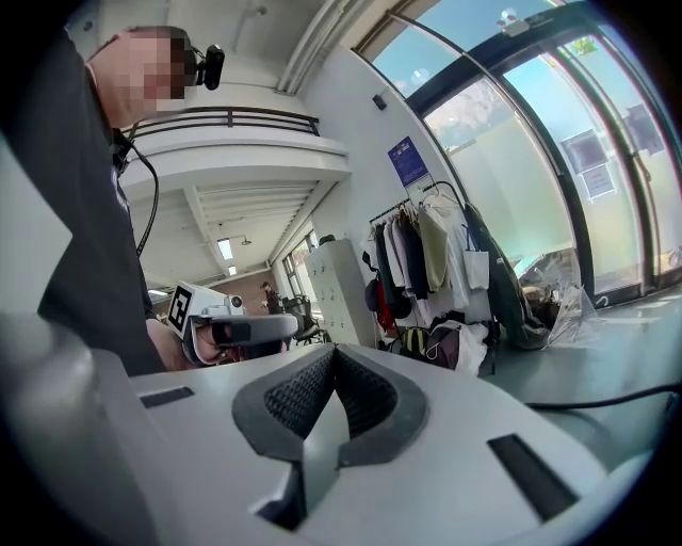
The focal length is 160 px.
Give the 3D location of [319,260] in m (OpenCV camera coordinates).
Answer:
(-0.306, -0.109, 2.425)

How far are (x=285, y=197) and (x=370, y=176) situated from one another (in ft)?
5.014

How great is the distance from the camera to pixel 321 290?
2.597 m

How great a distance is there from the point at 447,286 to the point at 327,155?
2.037 m

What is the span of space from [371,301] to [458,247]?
41.36 inches

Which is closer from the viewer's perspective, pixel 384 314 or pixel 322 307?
pixel 384 314

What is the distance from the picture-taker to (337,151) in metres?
1.905

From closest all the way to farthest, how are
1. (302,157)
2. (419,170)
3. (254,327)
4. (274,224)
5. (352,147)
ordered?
(254,327)
(419,170)
(302,157)
(352,147)
(274,224)

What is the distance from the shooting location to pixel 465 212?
997 millimetres

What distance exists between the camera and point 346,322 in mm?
2255

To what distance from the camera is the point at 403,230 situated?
126.7 centimetres

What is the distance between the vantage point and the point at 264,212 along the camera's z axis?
110.41 inches

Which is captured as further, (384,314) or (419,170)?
(384,314)

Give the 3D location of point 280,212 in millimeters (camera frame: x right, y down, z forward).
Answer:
(-1186, -1119, 3066)

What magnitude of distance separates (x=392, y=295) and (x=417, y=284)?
0.277 m

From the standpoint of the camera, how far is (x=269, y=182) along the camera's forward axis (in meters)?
2.027

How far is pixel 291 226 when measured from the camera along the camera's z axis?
149.41 inches

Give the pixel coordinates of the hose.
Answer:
(602, 402)
